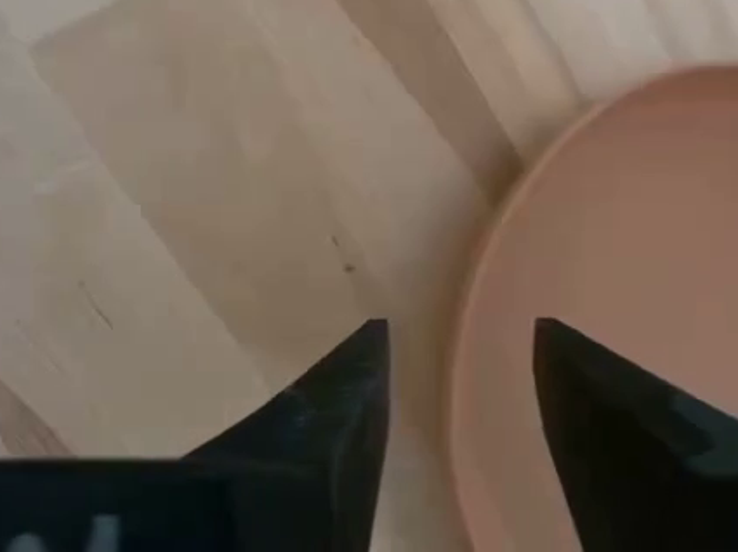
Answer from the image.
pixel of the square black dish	square black dish not found
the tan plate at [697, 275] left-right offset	right: 8.4 cm
